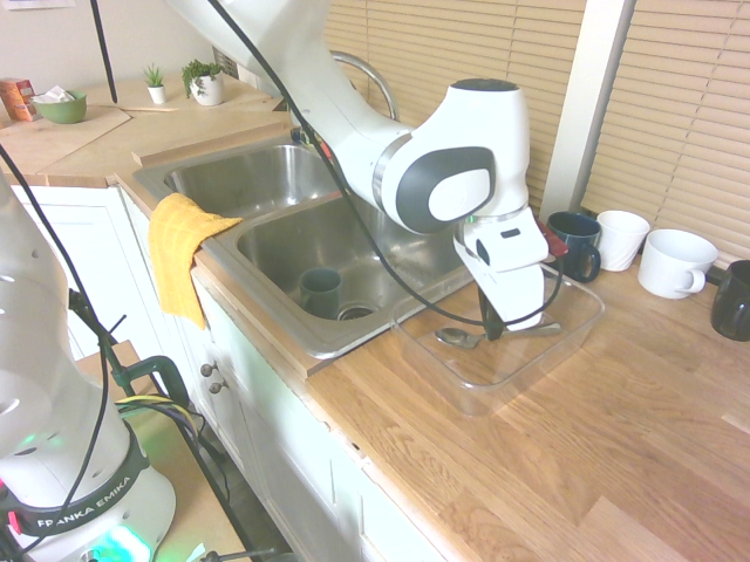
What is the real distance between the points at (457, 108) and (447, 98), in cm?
2.0
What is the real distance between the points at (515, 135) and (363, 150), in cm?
15.1
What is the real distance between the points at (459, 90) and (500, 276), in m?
0.190
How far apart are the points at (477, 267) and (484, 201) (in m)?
0.141
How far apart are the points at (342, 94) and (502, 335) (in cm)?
37.8
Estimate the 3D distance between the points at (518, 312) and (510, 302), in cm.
1.6
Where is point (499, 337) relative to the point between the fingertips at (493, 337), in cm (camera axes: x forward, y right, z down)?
-0.9, 0.6, -0.1
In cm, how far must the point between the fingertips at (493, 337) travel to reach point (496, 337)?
1.1
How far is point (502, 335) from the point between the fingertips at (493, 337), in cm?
1.5
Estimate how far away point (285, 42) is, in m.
0.327
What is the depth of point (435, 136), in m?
0.431
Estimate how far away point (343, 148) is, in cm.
50.2
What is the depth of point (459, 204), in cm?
44.2
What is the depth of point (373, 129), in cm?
49.4
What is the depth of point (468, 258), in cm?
61.3
